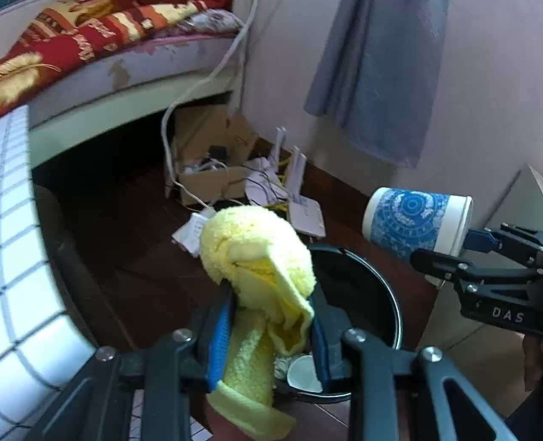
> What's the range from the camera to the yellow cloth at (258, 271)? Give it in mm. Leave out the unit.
102
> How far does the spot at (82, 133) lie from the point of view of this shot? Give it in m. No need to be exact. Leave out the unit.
0.51
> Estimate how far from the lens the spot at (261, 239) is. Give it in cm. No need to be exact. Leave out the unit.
10
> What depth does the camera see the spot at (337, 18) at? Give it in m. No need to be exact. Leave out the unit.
0.41
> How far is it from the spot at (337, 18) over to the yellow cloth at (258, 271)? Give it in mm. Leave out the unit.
564
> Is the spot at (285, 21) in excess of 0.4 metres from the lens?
yes
